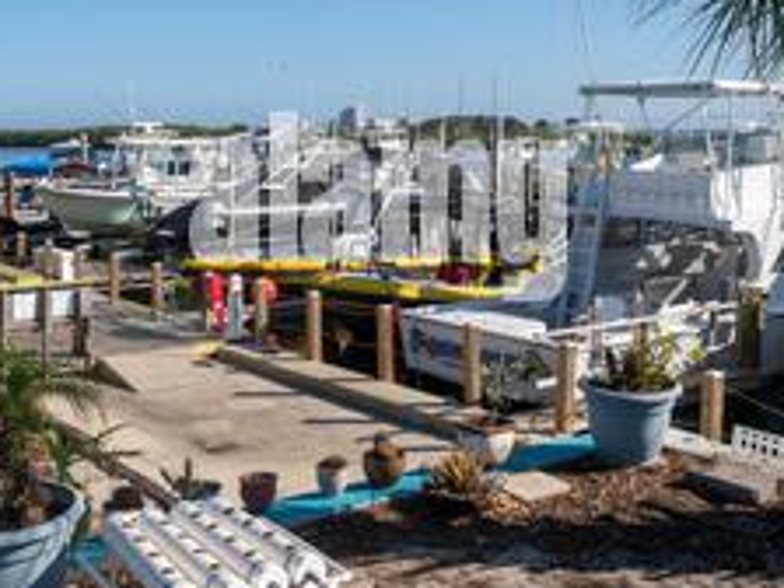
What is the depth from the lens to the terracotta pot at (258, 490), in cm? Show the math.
Opposite edges: (258, 470), (258, 515)
True span parallel to the image plane ≈ 32.2 cm
Apparent span = 515 − 470 = 45 px
Focal length ≈ 1070 px
Depth = focal length × true span / apparent span = 1070 × 32.2 / 45 = 765.6 cm
